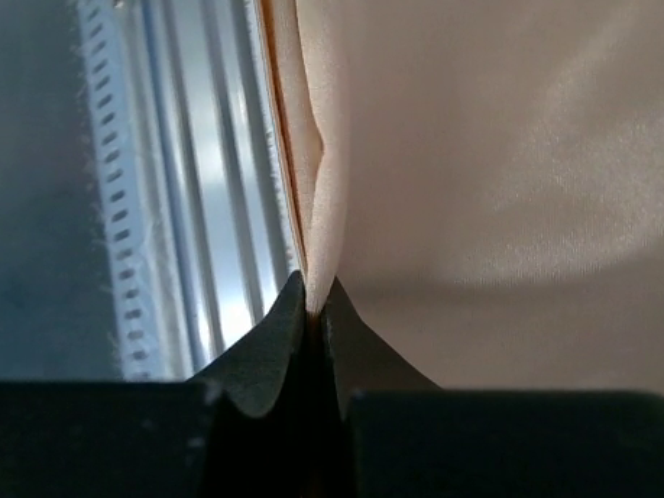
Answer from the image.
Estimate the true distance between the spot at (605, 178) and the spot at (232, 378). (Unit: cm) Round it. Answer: 11 centimetres.
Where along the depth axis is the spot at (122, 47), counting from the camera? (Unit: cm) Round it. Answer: 30 centimetres.
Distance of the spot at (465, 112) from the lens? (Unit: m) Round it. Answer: 0.16 metres.
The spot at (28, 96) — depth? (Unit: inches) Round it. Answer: 15 inches.
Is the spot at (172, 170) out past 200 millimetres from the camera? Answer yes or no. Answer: Yes.
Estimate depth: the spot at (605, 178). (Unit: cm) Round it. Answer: 14 centimetres.
